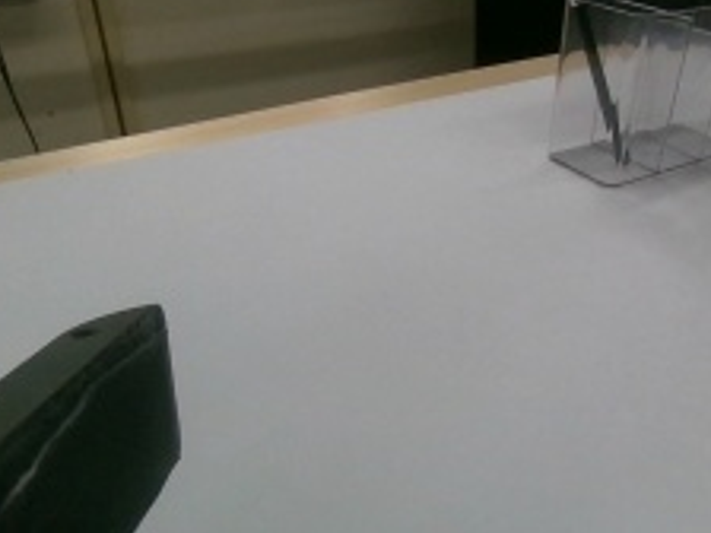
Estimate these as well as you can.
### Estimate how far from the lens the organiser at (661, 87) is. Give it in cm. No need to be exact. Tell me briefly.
About 38 cm.

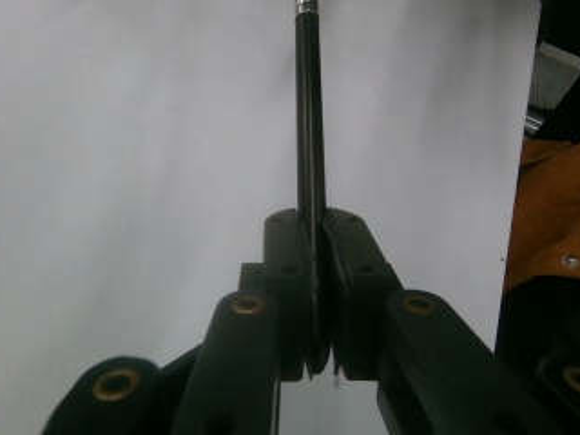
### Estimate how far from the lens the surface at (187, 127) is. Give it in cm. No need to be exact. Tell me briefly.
About 21 cm.

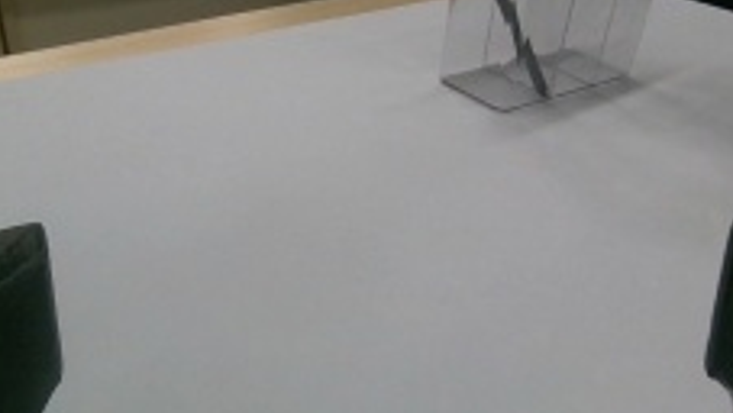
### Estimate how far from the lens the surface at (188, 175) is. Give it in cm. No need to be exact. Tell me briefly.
About 34 cm.

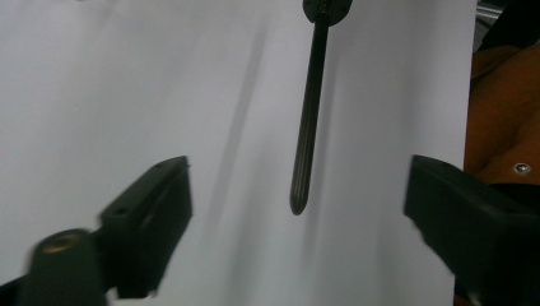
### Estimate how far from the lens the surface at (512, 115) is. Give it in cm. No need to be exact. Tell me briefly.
About 22 cm.

